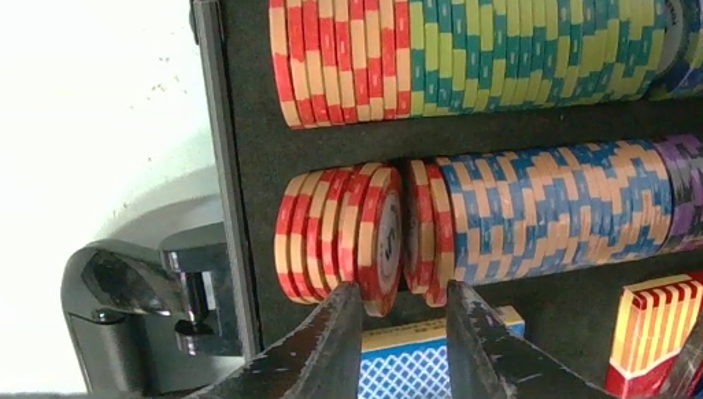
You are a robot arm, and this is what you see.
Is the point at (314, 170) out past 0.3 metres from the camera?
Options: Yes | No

No

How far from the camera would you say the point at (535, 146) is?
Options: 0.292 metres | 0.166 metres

0.166 metres

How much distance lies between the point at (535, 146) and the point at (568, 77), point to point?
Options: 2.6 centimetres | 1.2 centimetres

2.6 centimetres

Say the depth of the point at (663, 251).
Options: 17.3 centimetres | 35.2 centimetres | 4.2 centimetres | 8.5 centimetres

17.3 centimetres

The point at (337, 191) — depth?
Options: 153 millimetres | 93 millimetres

153 millimetres

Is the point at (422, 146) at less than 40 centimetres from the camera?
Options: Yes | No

Yes

